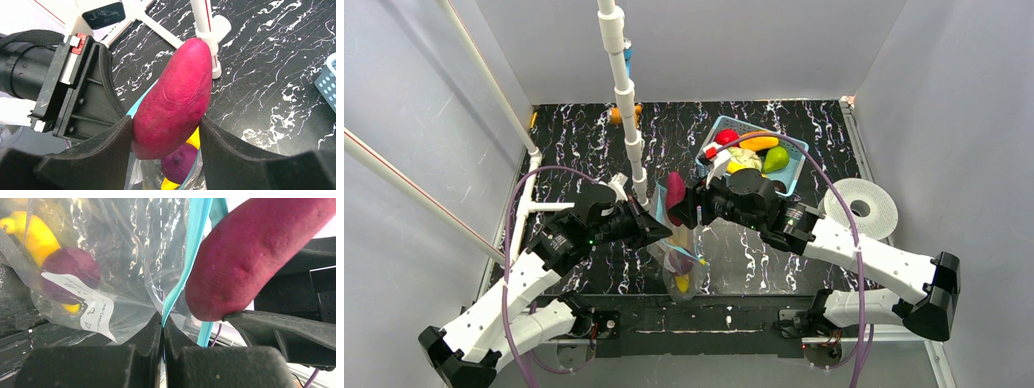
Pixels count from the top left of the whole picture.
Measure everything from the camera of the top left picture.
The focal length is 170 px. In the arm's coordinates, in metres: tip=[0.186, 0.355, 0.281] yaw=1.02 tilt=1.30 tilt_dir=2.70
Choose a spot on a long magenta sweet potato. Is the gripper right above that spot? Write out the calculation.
Long magenta sweet potato: at (174, 99)
Going straight down, the gripper lands at: (165, 118)
Gap right in the picture: about 0.020 m
Gap up in the picture: about 0.003 m
Picture right, in the arm's axes = (cos(yaw), sin(yaw)) = (cos(1.02), sin(1.02)) = (0.523, 0.852)
Picture up, in the arm's axes = (-sin(yaw), cos(yaw)) = (-0.852, 0.523)
Move = gap right * picture right + gap up * picture up = 0.020 * (0.523, 0.852) + 0.003 * (-0.852, 0.523) = (0.008, 0.019) m
Goal = tip + move = (0.186, 0.355) + (0.008, 0.019) = (0.194, 0.374) m
Length of the move = sqrt(0.008^2 + 0.019^2) = 0.021 m
Lined up (within 0.02 m)? 0.021 >= 0.02, so no
